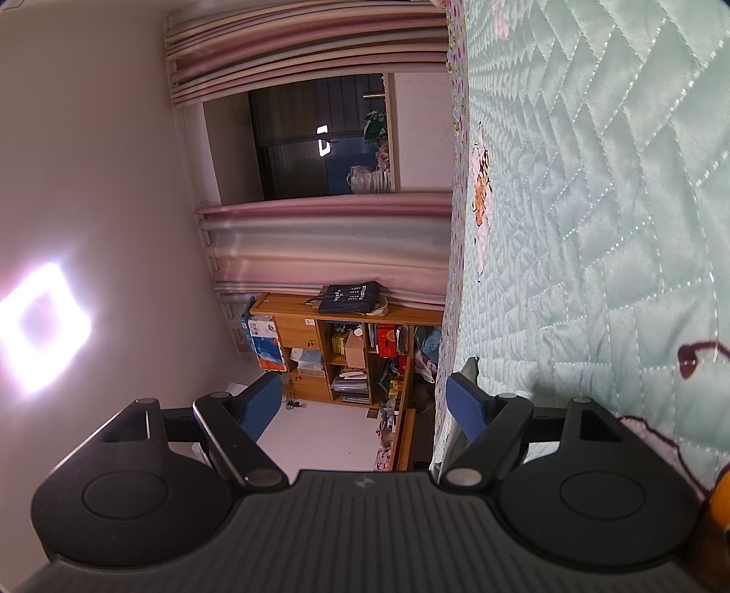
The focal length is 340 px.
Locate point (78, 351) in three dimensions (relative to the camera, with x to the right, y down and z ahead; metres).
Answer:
(-1.655, 0.299, 1.402)

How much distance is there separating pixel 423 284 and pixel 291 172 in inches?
66.01

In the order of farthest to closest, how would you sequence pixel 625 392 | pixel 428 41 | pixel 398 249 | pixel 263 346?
pixel 263 346 → pixel 398 249 → pixel 428 41 → pixel 625 392

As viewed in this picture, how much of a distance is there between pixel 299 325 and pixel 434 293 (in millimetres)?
994

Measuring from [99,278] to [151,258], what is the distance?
0.483m

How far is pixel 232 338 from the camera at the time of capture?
3.061 m

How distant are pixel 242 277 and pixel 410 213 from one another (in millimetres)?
1504

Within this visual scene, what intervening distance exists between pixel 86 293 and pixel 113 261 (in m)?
0.292

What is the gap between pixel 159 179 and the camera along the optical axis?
2.007 meters

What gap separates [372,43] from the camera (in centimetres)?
157.3

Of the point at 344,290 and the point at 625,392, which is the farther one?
the point at 344,290

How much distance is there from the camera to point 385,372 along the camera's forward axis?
264.4 centimetres

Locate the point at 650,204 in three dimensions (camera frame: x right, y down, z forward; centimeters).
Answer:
(7.2, -2.4, 6.3)

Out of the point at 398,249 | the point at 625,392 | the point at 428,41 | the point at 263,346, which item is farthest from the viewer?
the point at 263,346

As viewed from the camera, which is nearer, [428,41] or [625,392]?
[625,392]

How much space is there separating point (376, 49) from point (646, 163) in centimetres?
205.3

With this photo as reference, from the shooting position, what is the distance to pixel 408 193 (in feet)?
7.002

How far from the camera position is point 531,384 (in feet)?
0.504

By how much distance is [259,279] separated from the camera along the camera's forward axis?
2.677 m

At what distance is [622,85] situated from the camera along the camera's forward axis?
6.1 cm

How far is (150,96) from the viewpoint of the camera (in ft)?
5.671

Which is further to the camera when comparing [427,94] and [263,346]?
[263,346]

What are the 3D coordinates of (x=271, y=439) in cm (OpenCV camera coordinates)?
(-81.5, 118.0, 260.5)
